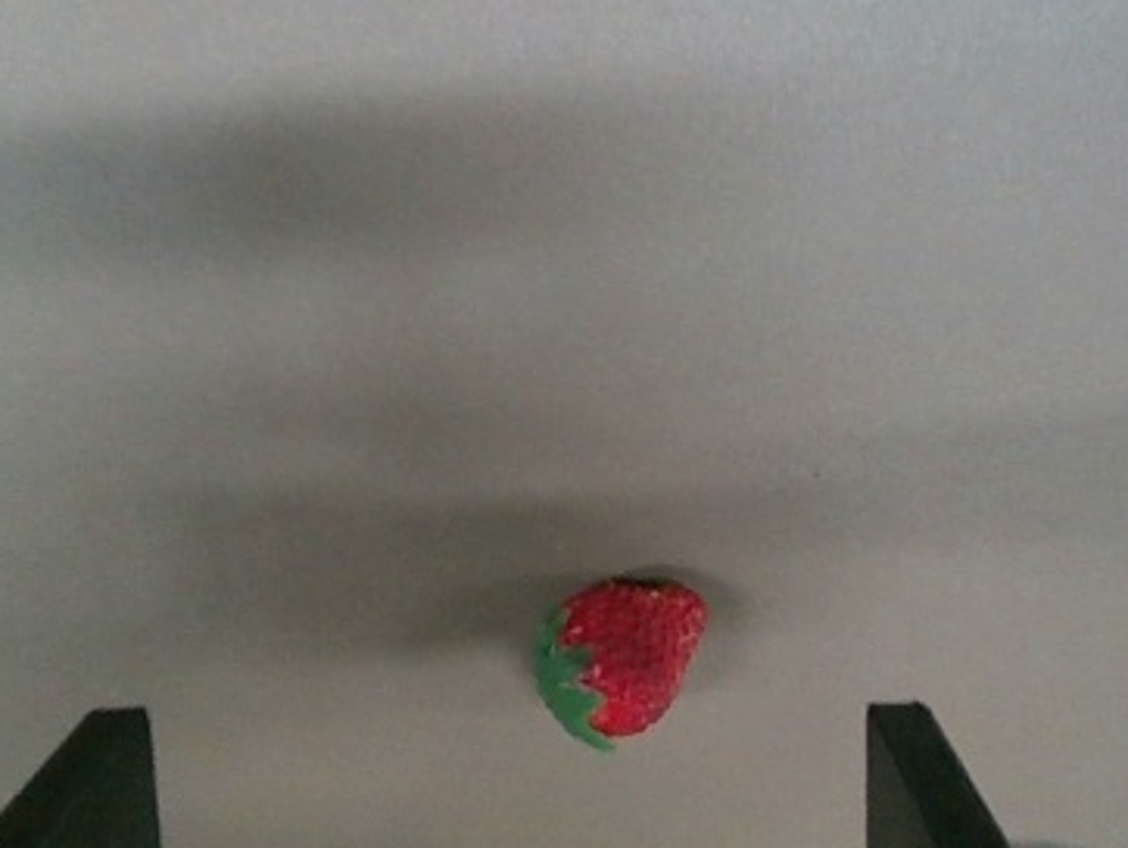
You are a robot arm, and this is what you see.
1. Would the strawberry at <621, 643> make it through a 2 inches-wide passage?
yes
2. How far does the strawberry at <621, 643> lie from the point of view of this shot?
I'd say 24.0 centimeters.
